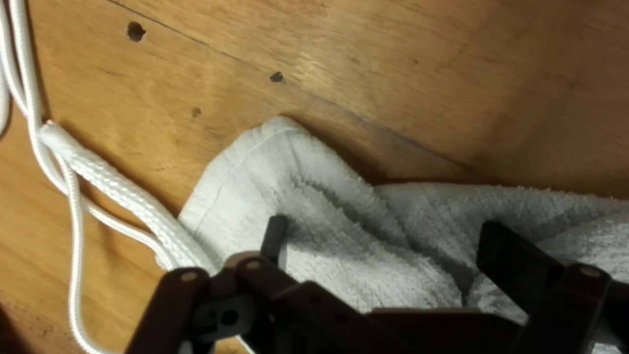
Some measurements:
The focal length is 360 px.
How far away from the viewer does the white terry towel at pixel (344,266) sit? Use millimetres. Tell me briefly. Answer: About 161 mm.
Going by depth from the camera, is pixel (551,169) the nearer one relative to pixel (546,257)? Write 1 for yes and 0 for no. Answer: 0
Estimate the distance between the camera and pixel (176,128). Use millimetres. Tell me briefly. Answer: Looks like 189 mm.
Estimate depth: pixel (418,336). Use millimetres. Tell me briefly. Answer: Estimated at 87 mm.
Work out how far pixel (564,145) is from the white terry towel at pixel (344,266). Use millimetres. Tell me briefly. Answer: approx 102 mm
